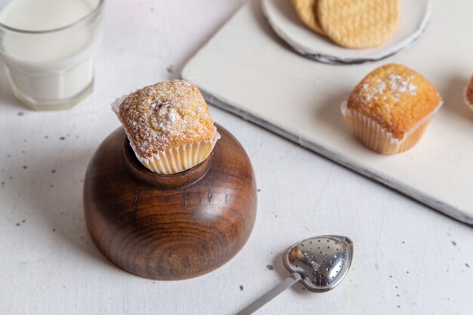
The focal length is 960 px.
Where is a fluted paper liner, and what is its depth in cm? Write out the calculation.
Position in the image: (172, 154)
Opposite edges: (112, 109), (202, 161)
Span in the image = sqrt((202 - 112)^2 + (161 - 109)^2) = 104 px
True span: about 6.9 cm
Distance from the camera = focal length * true span / span in the image = 960 * 6.9 / 104 = 63.7 cm
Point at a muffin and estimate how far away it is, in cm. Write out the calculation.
Position in the image: (168, 125)
Opposite edges: (126, 96), (208, 155)
Span in the image = sqrt((208 - 126)^2 + (155 - 96)^2) = 101 px
True span: about 6.6 cm
Distance from the camera = focal length * true span / span in the image = 960 * 6.6 / 101 = 62.7 cm
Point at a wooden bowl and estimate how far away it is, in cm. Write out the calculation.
Position in the image: (170, 209)
Opposite edges: (84, 208), (255, 211)
Span in the image = sqrt((255 - 84)^2 + (211 - 208)^2) = 171 px
True span: about 11.7 cm
Distance from the camera = focal length * true span / span in the image = 960 * 11.7 / 171 = 65.7 cm
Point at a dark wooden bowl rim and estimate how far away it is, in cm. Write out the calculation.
Position in the image: (161, 177)
Opposite edges: (125, 163), (203, 176)
Span in the image = sqrt((203 - 125)^2 + (176 - 163)^2) = 79 px
True span: about 5.3 cm
Distance from the camera = focal length * true span / span in the image = 960 * 5.3 / 79 = 64.4 cm
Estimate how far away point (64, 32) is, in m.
0.745
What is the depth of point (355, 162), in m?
0.753
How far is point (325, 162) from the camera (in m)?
0.765
